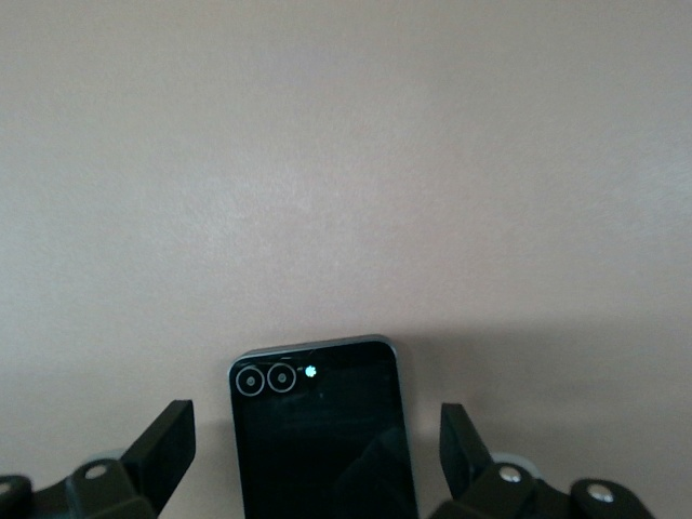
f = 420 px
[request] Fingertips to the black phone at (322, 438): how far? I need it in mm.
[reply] around 21 millimetres
